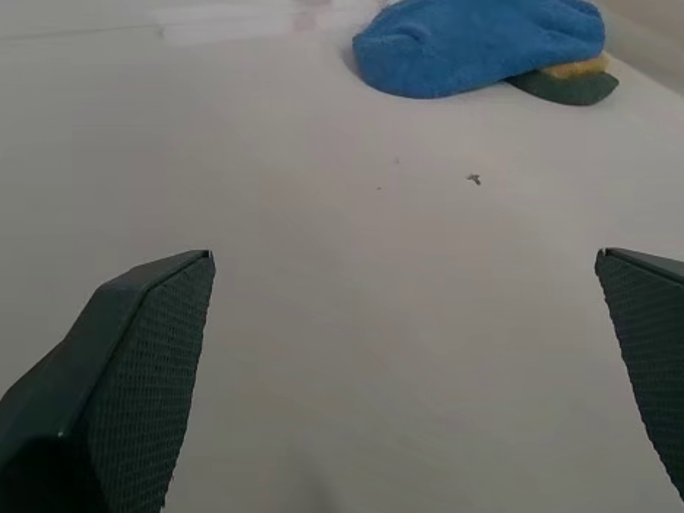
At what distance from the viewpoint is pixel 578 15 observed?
367 millimetres

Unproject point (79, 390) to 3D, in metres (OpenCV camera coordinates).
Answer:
(-0.028, 0.014, 0.062)

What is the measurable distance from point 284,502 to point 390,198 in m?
0.136

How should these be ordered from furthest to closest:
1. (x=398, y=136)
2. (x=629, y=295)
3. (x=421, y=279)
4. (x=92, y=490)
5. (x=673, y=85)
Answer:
(x=673, y=85)
(x=398, y=136)
(x=421, y=279)
(x=629, y=295)
(x=92, y=490)

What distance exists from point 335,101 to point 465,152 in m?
0.075

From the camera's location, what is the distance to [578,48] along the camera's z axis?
0.349 metres

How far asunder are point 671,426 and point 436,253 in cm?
14.3

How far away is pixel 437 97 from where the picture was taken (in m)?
0.321

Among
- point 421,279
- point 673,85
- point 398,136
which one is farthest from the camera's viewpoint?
point 673,85

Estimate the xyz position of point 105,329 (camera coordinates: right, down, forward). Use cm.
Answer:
(-2.8, 0.9, 7.0)

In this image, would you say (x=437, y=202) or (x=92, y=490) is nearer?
(x=92, y=490)

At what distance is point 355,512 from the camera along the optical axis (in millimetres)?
143

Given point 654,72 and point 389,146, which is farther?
point 654,72

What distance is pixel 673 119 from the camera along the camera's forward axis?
0.345 m

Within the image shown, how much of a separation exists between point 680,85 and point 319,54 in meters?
0.253

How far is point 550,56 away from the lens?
345mm

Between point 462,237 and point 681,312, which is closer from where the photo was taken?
point 681,312

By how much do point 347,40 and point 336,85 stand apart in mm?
64

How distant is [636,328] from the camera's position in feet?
0.293

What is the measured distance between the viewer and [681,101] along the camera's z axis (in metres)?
0.367

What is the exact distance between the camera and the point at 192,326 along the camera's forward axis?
0.093 metres

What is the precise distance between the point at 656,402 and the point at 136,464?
0.071 metres

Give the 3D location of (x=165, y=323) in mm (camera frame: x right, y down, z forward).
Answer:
(-24, 9, 80)
